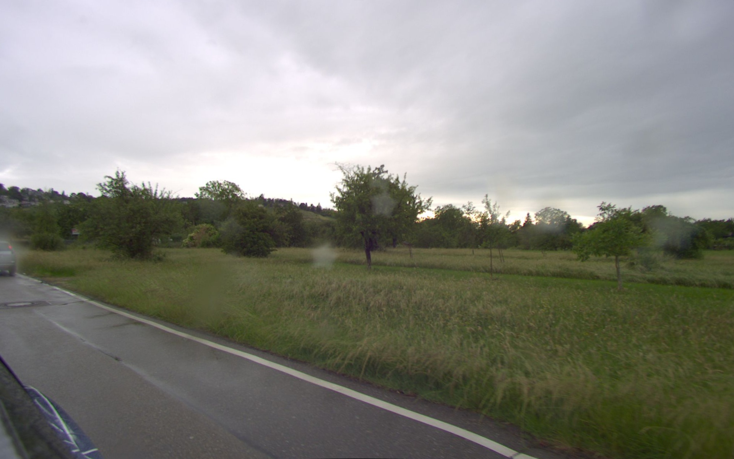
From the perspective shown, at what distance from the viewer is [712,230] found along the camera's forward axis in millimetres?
36436

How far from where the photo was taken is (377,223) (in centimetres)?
2005

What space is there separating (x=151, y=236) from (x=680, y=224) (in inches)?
1696

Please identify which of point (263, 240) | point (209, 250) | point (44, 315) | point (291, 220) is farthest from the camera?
point (291, 220)

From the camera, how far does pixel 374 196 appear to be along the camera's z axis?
20.5 metres

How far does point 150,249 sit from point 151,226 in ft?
7.06

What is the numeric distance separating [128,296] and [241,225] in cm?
2076

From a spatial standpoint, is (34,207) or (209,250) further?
(209,250)

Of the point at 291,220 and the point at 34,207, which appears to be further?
the point at 291,220

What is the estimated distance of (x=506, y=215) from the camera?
16.2 m

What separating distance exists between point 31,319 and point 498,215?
1661cm

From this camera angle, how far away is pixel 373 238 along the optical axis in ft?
70.7

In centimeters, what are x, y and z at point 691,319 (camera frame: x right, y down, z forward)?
(597, 160, 689)

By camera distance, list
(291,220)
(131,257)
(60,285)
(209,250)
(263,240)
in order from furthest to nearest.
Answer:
(291,220) → (209,250) → (263,240) → (131,257) → (60,285)

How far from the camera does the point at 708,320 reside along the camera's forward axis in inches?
275

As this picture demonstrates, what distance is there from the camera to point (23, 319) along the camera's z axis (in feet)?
25.9

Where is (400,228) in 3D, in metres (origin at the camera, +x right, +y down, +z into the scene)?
(2.15, 0.02, 21.03)

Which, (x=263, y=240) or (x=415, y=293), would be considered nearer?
(x=415, y=293)

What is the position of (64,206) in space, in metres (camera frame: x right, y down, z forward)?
(-49.43, -3.48, 63.37)

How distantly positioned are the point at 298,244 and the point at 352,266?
44224 millimetres

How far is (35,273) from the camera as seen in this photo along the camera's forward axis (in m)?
17.9

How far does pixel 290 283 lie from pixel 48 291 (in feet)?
27.7

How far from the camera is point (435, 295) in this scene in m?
9.92
